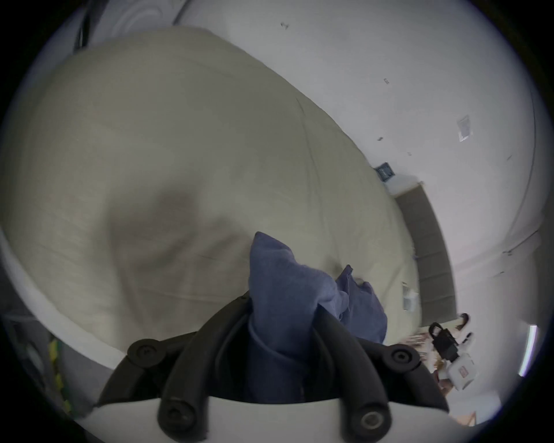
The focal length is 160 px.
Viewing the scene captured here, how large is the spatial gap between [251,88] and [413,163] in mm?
1383

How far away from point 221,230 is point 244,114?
269 mm

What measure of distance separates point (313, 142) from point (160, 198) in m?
0.45

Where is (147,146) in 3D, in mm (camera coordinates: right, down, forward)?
(-170, -100, 155)

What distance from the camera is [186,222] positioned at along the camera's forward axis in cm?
16.4

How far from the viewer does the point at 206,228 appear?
17.7 cm

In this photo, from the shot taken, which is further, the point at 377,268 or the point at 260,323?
the point at 377,268

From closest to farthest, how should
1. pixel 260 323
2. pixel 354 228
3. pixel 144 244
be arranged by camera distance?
1. pixel 260 323
2. pixel 144 244
3. pixel 354 228

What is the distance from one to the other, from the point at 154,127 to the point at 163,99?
80mm

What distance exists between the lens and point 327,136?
0.60 m

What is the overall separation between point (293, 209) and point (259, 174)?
0.08 metres

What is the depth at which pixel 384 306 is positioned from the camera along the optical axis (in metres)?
0.40

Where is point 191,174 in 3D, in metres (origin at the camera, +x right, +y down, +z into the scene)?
(-0.111, -0.062, 0.187)

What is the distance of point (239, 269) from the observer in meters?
0.18

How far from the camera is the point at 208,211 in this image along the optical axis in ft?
0.61

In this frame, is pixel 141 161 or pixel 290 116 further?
pixel 290 116

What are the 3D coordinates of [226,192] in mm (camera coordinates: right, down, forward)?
(-68, -40, 211)

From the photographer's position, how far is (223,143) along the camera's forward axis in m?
0.24

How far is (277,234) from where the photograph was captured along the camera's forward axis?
0.790ft

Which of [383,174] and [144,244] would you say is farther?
[383,174]

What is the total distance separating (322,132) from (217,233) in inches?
23.69

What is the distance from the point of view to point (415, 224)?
3.267 feet

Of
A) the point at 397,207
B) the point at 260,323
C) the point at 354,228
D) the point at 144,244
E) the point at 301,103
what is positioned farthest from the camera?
the point at 397,207
